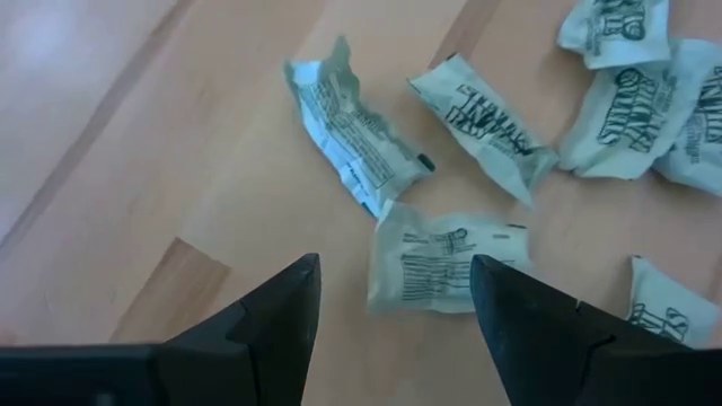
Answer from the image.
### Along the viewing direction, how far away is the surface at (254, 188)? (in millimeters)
123mm.

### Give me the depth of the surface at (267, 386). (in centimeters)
Depth: 6cm.

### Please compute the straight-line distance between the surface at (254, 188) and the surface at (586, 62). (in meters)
That's roughly 0.12m.

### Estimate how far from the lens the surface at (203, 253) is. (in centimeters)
About 12cm.

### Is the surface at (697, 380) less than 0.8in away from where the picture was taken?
no

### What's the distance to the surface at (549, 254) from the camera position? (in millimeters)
Depth: 120mm.

